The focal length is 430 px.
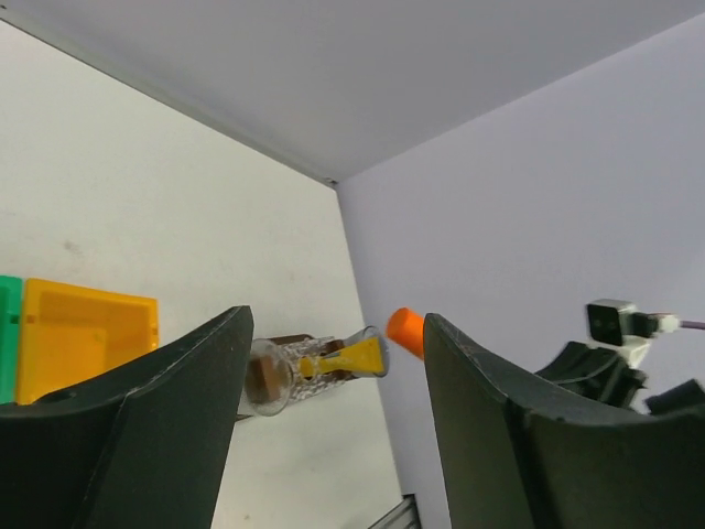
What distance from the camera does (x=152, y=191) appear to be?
0.580 metres

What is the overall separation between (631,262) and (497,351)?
0.285 meters

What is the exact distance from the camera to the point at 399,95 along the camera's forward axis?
2.636 ft

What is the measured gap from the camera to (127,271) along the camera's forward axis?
0.512m

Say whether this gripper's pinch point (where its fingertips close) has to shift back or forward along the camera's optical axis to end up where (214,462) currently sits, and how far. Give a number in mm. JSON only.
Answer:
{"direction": "back", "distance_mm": 36}

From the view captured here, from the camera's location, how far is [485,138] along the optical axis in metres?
0.914

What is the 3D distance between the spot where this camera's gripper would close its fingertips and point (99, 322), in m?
0.386

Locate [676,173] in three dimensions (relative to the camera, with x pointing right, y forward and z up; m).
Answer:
(0.557, 0.730, 0.163)

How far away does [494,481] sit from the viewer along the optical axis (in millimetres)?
73

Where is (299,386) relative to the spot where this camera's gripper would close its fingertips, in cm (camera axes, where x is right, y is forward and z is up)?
(-6.2, 41.7, -13.6)

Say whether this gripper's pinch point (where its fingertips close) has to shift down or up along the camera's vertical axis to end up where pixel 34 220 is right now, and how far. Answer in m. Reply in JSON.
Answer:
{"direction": "up", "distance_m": 0.067}

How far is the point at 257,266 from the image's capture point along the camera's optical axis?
0.718 meters

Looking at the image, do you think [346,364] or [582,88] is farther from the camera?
[582,88]

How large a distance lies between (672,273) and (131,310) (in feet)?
2.668

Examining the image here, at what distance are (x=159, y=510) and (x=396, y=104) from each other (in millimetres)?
838

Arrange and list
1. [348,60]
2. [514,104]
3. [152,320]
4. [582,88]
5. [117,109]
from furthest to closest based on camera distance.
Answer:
1. [514,104]
2. [582,88]
3. [348,60]
4. [117,109]
5. [152,320]

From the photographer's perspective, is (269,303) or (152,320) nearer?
(152,320)

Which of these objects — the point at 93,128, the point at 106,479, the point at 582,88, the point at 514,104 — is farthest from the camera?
the point at 514,104

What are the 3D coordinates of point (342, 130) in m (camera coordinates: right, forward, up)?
(-0.017, 0.879, 0.282)

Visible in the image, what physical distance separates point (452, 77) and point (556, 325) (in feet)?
1.625

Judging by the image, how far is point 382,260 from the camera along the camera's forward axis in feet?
3.292

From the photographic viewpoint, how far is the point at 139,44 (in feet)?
1.921

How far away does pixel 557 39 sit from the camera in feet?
2.408

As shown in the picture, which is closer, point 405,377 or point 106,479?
point 106,479

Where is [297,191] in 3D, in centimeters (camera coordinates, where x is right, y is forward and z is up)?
(-10.9, 90.3, 16.3)

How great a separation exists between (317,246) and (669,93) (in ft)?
2.274

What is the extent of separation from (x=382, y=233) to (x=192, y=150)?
1.572ft
